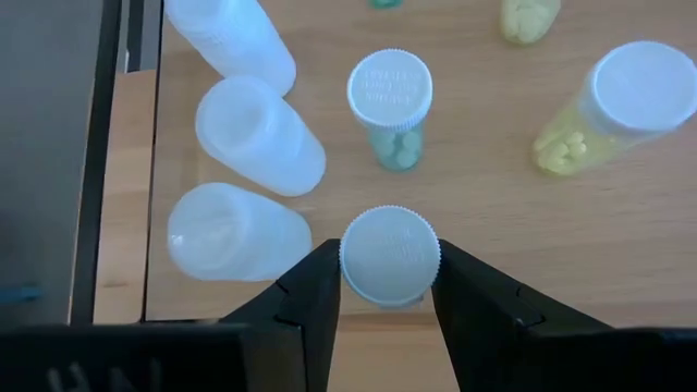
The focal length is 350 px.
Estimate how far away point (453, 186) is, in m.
0.160
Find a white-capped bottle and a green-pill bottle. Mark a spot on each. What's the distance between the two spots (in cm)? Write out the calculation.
White-capped bottle: pixel (389, 254), depth ≈ 9.4 cm
Green-pill bottle: pixel (389, 103), depth ≈ 10.8 cm
Offset in the image plane ≈ 4.4 cm
Depth offset = 10.8 - 9.4 = 1.4 cm
Straight-line distance = √(offset in the image plane² + depth offset²) = √(4.4² + 1.4²) = 4.6 cm
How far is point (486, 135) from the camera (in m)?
0.162
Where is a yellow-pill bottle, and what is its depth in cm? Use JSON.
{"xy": [615, 107], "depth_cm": 9.6}
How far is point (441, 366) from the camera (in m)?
0.281
